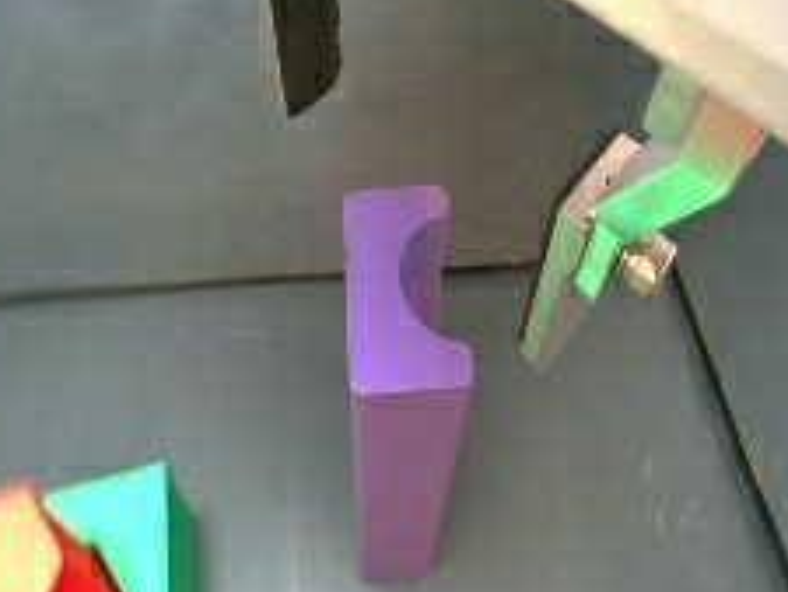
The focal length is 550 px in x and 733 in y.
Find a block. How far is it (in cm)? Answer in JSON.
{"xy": [411, 387], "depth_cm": 15.3}
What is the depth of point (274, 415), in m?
0.31
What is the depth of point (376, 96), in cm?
33.2
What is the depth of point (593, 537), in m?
0.28
